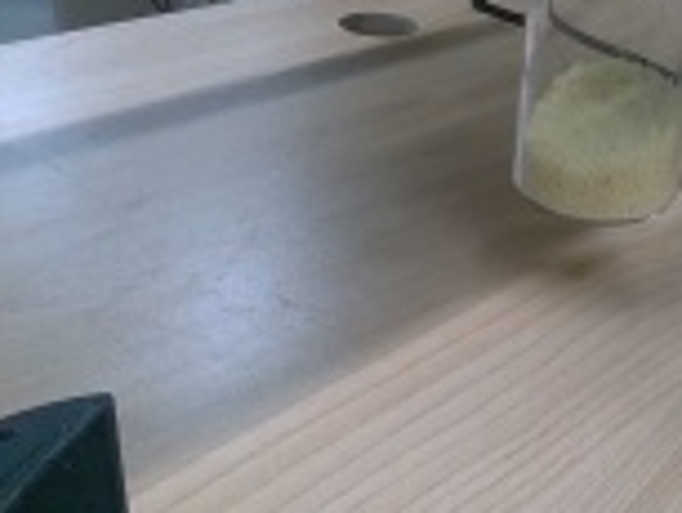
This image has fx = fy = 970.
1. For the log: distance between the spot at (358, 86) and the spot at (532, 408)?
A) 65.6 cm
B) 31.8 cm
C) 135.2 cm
B
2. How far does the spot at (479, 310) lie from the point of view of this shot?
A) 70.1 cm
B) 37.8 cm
B
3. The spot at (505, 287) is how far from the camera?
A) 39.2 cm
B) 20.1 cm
A
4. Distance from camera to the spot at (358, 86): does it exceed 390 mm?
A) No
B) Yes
B
